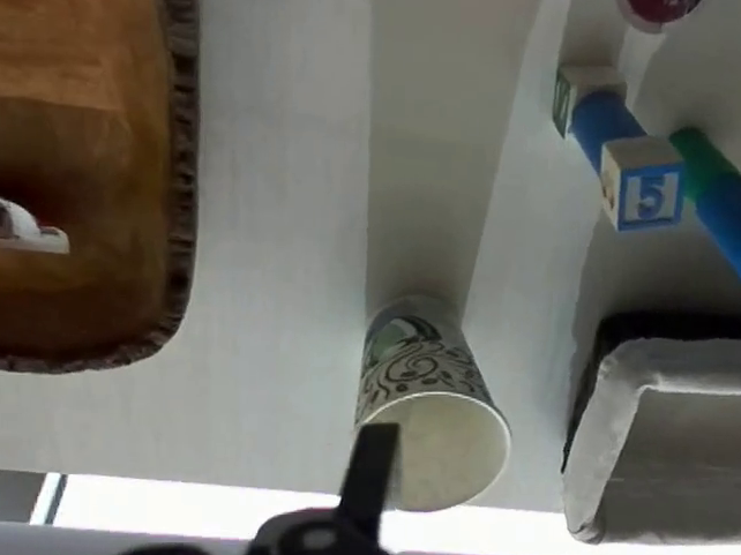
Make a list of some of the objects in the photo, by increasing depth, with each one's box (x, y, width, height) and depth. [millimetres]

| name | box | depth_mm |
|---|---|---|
| wooden letter block | [600, 136, 84, 96] | 359 |
| wooden letter block | [553, 66, 74, 72] | 427 |
| paper cup | [355, 297, 155, 214] | 438 |
| green cylinder block | [669, 127, 72, 74] | 445 |

